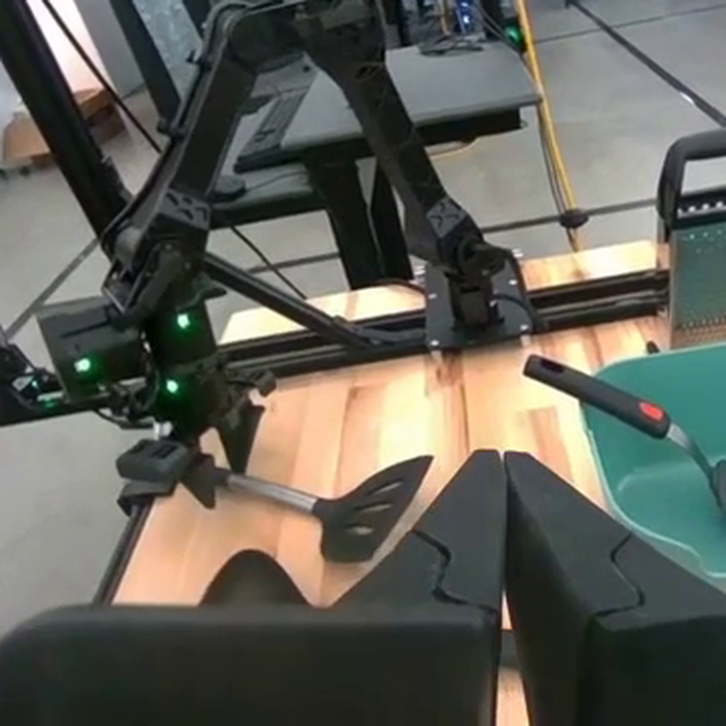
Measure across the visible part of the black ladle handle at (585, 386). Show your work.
Real size: about 11.5 cm
Edges: (530, 360), (668, 427)
Size in pixels = sqrt((668 - 530)^2 + (427 - 360)^2) = 153 px
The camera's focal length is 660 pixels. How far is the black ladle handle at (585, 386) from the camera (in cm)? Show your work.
Distance = focal length * real size / size in pixels = 660 * 11.5 / 153 = 49.6 cm
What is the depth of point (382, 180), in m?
1.38
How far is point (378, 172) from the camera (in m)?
1.33
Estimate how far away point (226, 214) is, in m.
1.19
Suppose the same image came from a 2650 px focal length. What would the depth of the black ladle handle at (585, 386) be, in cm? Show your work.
Distance = focal length * real size / size in pixels = 2650 * 11.5 / 153 = 199.2 cm
